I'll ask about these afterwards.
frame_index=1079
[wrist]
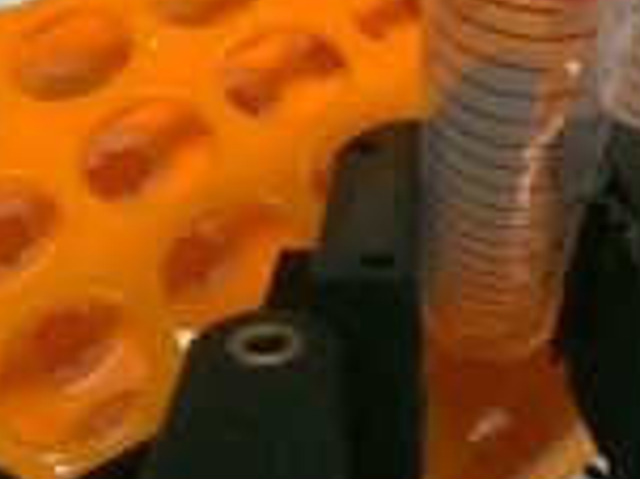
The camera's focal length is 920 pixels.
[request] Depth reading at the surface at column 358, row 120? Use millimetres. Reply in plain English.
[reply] It's about 127 millimetres away.
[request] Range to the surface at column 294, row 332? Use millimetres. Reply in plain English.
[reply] That's 74 millimetres.
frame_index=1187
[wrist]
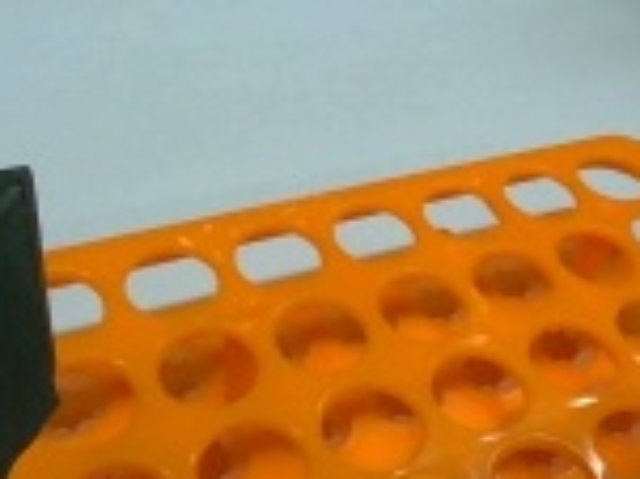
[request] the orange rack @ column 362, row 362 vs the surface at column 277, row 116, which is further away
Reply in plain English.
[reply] My answer is the surface at column 277, row 116.
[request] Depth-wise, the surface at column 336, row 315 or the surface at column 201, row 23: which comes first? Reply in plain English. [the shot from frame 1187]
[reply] That would be the surface at column 336, row 315.
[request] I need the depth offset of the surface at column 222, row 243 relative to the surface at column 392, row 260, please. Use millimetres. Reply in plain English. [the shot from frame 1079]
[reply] Around 44 millimetres, I think.
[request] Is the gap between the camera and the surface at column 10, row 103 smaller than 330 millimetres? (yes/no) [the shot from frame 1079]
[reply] Yes.
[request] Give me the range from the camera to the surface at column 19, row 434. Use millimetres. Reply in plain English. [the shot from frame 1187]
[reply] The camera is 86 millimetres from the surface at column 19, row 434.
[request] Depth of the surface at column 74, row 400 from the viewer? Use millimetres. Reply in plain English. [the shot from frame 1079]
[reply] Approximately 111 millimetres.
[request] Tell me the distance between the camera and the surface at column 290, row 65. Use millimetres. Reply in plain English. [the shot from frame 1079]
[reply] I'd estimate 135 millimetres.
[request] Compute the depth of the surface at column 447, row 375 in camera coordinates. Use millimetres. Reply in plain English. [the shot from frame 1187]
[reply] 178 millimetres or so.
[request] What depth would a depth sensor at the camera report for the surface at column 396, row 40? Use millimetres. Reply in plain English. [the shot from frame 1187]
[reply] Looks like 354 millimetres.
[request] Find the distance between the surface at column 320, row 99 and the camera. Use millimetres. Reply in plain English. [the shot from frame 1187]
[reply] Estimated at 321 millimetres.
